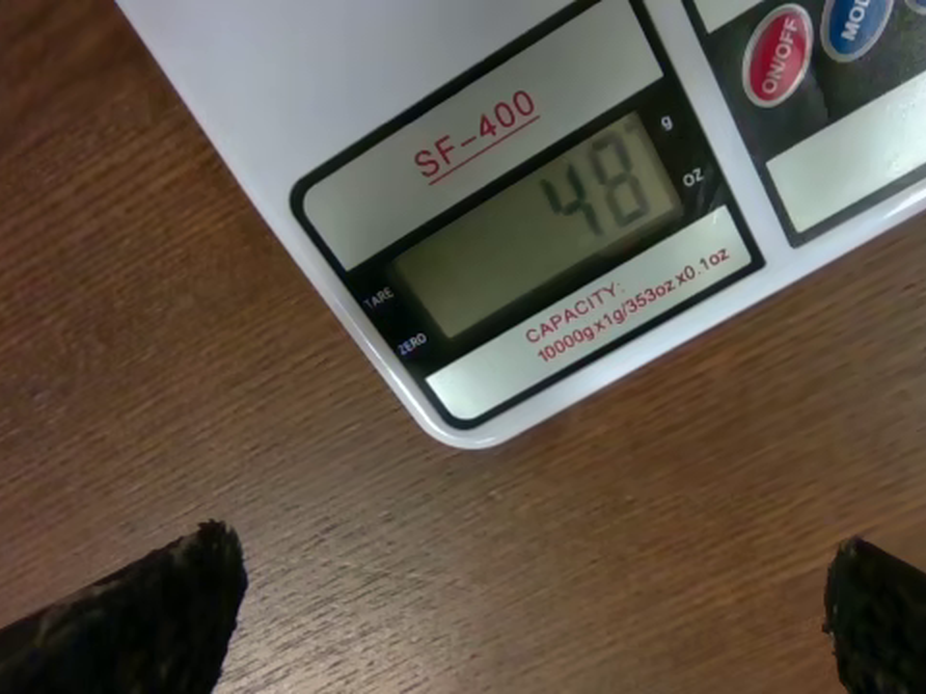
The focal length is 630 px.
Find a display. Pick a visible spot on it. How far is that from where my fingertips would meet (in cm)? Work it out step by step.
Where the fingertips would meet: pixel (541, 570), depth ≈ 9.5 cm
Display: pixel (595, 199), depth ≈ 11.1 cm
Forward = object depth - fingertip depth = 11.1 - 9.5 = 1.6 cm
Right of the fingertips ≈ 0.9 cm
Down from the fingertips ≈ -6.0 cm
Straight-line distance = √(forward² + right² + down²) = √(1.6² + 0.9² + (-6.0)²) = 6.3 cm
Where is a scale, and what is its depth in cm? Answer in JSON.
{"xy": [548, 174], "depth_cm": 10.9}
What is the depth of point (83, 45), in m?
0.12
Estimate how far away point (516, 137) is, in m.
0.11
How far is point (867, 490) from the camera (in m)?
0.14
